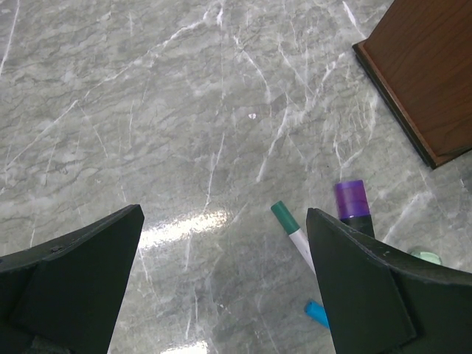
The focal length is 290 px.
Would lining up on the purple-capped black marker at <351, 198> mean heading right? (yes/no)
Yes.
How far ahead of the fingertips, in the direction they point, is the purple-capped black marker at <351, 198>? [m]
0.070m.
